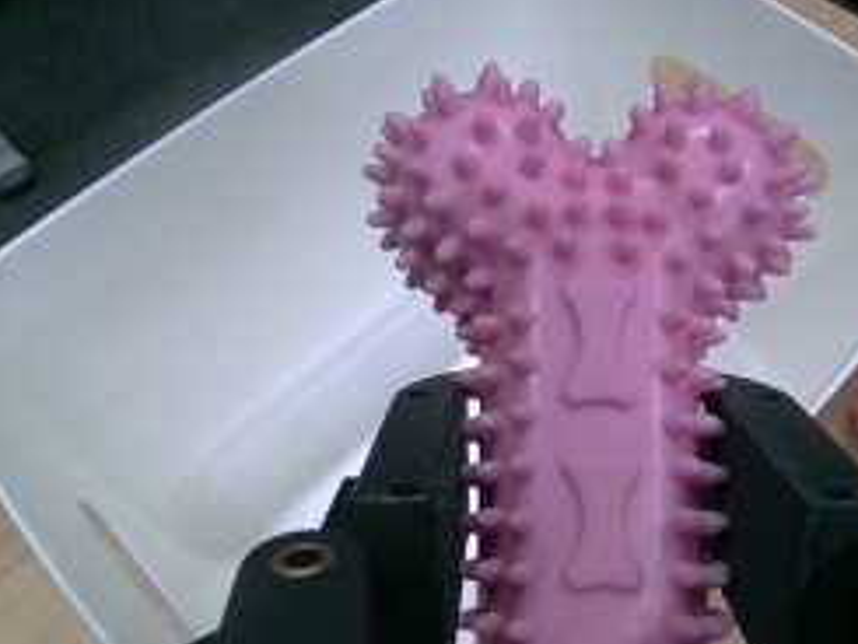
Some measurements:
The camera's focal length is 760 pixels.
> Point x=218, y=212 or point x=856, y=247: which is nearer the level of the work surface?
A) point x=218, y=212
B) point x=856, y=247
B) point x=856, y=247
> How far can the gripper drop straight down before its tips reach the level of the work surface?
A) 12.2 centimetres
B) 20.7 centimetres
B) 20.7 centimetres
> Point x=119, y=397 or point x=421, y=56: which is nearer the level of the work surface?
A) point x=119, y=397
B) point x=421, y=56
A) point x=119, y=397
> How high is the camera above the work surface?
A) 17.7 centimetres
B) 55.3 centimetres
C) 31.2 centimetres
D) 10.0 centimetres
C) 31.2 centimetres
